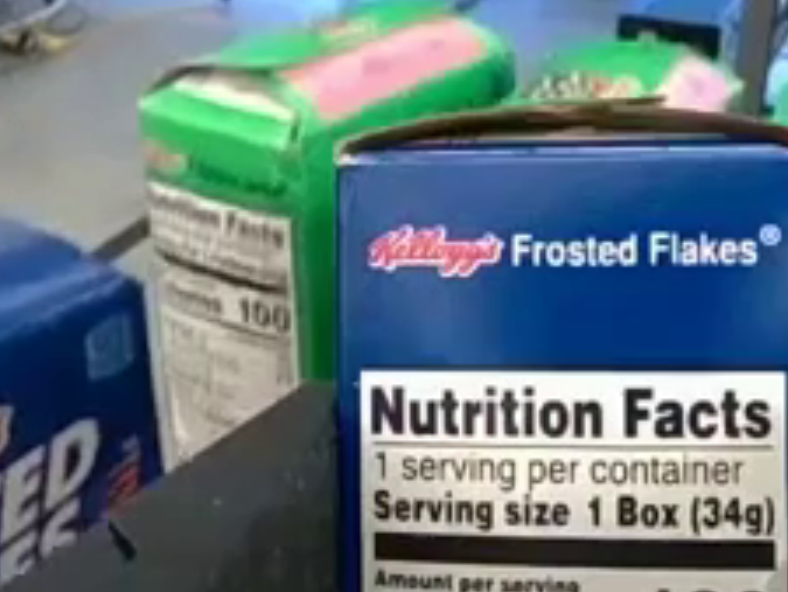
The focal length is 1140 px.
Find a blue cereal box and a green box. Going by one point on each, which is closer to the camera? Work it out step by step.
Blue cereal box: at (579, 239), depth ≈ 9.3 cm
Green box: at (604, 68), depth ≈ 22.4 cm
Compare the depths: 9.3 < 22.4
Closer to the camera: blue cereal box
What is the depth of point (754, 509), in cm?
9.3
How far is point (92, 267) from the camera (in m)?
0.15
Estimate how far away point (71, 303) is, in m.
0.14
